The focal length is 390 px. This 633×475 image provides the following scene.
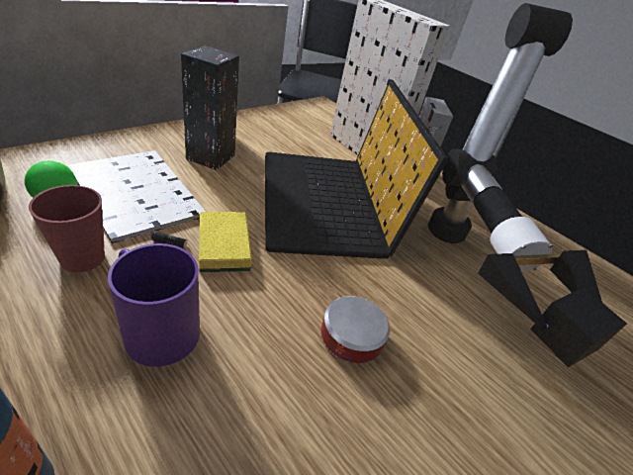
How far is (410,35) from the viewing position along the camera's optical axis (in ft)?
2.320

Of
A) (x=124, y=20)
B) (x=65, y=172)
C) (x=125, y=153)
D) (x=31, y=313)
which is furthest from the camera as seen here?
(x=124, y=20)

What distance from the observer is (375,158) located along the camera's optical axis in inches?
29.56

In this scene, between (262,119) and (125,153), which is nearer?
(125,153)

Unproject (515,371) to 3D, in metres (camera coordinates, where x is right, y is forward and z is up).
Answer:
(0.264, 0.515, -0.177)

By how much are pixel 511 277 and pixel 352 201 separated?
35.6 centimetres

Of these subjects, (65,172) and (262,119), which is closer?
(65,172)

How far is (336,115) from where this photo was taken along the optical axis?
918mm

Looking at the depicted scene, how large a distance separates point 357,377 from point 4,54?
925mm

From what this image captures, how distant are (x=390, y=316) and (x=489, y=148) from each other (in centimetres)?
28.3

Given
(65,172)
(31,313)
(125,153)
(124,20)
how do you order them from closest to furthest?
(31,313)
(65,172)
(125,153)
(124,20)

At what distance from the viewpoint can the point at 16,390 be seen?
0.390 meters

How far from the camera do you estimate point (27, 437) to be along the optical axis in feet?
0.952

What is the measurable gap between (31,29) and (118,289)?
0.716 metres

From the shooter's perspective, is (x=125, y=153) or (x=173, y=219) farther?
(x=125, y=153)

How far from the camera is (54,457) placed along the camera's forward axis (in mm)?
353

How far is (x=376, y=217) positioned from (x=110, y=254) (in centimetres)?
43.1

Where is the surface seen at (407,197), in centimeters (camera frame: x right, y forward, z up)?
(14.1, 60.0, 6.2)

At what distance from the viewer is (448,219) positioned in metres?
0.694

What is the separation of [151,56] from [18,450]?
3.117 ft

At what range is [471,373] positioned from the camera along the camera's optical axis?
501 mm

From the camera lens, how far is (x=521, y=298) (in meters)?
0.413

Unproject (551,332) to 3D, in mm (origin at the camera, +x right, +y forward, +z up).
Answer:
(241, 400, -98)
